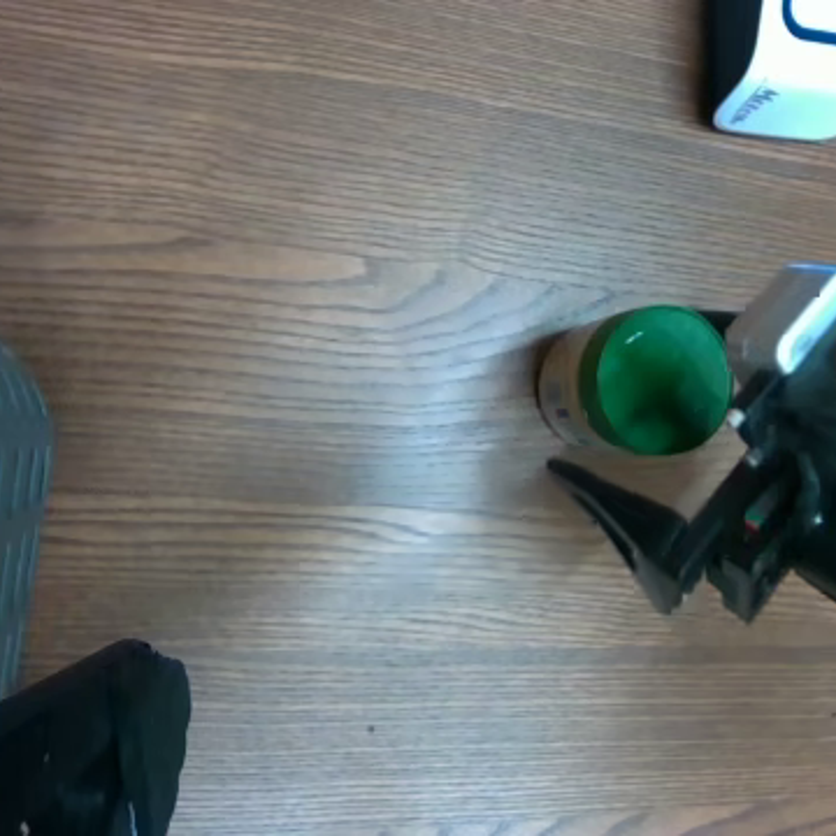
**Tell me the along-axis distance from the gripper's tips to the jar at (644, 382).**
22.5 centimetres

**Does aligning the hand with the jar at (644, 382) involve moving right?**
Yes

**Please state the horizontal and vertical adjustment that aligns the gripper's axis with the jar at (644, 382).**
Right: 5.1 centimetres and down: 5.5 centimetres

